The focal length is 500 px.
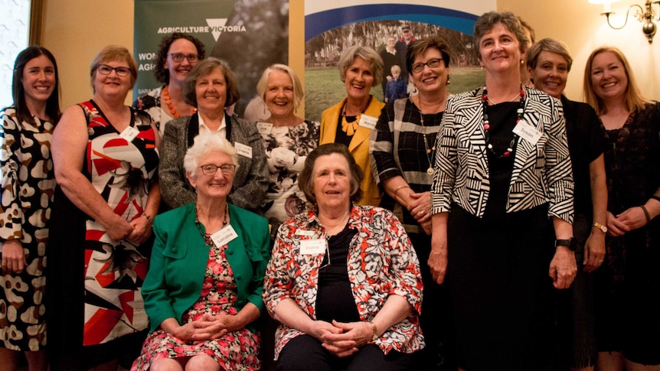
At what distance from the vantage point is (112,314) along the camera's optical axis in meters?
2.58

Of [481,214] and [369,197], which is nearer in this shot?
[481,214]

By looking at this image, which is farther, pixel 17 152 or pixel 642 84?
pixel 642 84

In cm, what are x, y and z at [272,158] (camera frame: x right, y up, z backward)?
(-35, 16, -302)

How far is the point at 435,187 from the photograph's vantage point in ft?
7.55

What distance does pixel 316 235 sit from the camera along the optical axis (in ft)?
7.79

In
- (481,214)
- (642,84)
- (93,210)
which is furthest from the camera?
(642,84)

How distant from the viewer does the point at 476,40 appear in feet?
7.44

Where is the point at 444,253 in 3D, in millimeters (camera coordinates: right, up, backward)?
(525, -313, -2279)

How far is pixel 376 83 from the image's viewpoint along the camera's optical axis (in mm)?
3236

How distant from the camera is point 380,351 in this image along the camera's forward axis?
6.73 feet

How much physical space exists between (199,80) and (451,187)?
1.56 metres

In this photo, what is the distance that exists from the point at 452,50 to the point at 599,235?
7.15 feet

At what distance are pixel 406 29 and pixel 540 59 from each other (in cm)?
154

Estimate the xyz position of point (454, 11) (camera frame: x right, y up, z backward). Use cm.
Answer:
(103, 144, -411)

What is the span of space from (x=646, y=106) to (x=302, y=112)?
2.49 meters

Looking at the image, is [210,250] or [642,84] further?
[642,84]

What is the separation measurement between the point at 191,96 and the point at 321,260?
1.31 meters

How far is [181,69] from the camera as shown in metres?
3.46

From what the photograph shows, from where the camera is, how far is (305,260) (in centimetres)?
231

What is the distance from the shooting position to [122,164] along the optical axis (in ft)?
8.68

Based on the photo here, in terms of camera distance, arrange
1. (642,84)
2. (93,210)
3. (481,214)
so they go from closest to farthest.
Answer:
(481,214)
(93,210)
(642,84)

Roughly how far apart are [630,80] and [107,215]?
2946 millimetres
